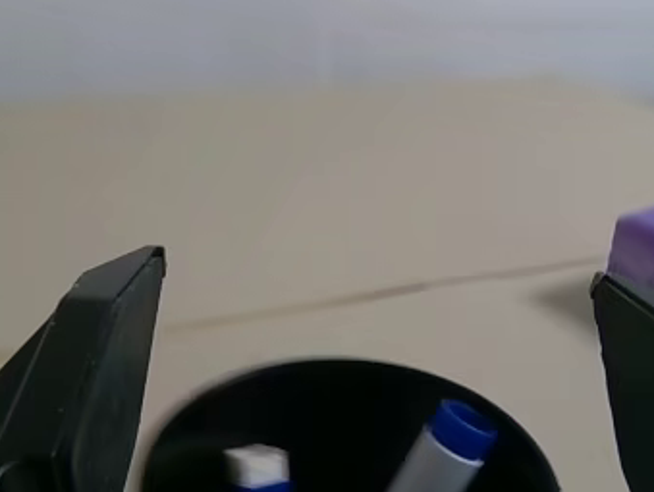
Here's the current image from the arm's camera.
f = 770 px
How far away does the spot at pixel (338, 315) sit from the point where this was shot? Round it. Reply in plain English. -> Estimated at 43 cm.
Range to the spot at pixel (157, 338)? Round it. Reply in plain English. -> About 40 cm.
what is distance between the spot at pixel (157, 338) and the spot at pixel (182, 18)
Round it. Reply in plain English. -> I'd say 77 cm.
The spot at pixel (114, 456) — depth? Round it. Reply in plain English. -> It's about 10 cm away.
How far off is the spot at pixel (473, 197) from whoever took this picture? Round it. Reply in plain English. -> Approximately 63 cm.
